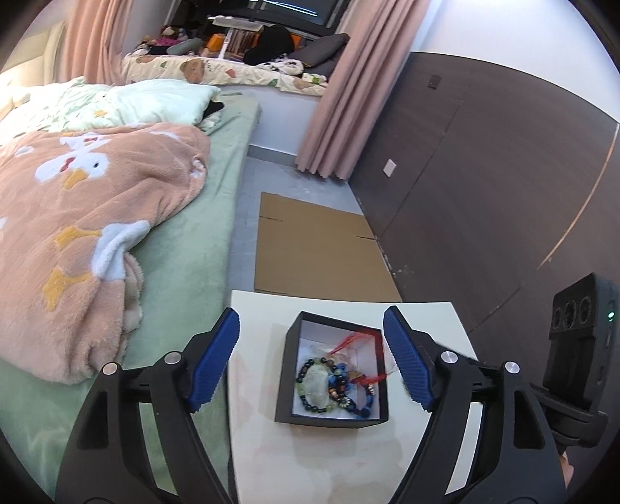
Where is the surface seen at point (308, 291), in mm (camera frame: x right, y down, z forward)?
(-8, 168, 935)

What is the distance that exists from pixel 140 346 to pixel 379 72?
5.656ft

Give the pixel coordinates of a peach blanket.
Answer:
[78,217]

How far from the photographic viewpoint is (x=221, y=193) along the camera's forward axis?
1.518ft

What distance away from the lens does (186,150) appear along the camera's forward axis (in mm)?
419

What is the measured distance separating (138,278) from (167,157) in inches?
10.04

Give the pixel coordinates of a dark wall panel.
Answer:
[484,186]

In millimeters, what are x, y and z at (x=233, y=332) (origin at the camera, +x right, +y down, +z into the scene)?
(-36, 39, 102)

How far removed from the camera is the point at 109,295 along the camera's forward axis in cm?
18.3

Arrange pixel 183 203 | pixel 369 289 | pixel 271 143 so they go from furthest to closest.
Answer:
pixel 271 143 > pixel 369 289 > pixel 183 203

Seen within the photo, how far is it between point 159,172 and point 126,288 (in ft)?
0.773

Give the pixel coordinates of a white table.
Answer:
[310,458]

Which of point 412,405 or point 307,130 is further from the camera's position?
point 307,130

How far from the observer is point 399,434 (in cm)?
22.2

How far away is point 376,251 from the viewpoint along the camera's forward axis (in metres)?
1.312

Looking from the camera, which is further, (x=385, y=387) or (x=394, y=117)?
(x=394, y=117)

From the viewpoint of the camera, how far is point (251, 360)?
0.245m

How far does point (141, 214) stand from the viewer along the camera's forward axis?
0.277 metres

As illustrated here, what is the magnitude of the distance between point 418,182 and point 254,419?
3.907ft

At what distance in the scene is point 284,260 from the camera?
1.013 metres

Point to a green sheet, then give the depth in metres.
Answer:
(186,248), 0.326 metres
